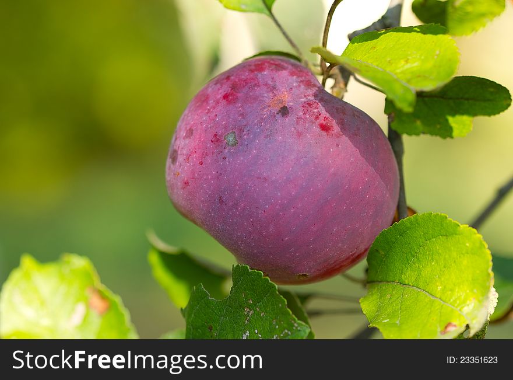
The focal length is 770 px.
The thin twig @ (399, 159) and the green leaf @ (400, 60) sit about 62 mm from each other.
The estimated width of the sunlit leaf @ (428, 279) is 43 mm.
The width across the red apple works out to 76 mm.
